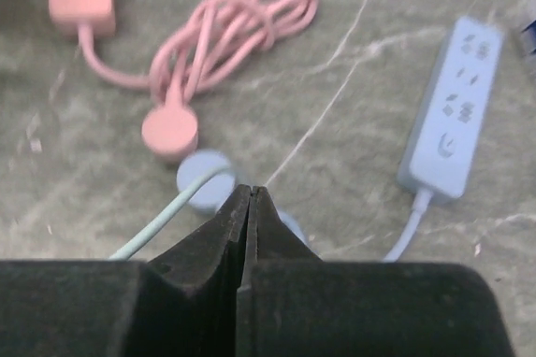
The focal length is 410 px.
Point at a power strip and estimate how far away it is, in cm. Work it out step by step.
Location: (444, 135)
Edge pixels: (411, 134), (474, 151)
Size in pixels = √((474 - 411)² + (151 - 134)²) = 65 px
Actual size ≈ 4.8 cm
Distance from the camera = focal length × actual size / size in pixels = 410 × 4.8 / 65 = 30.3 cm
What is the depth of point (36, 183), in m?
0.269
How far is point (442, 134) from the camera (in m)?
0.307
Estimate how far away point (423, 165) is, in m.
0.294
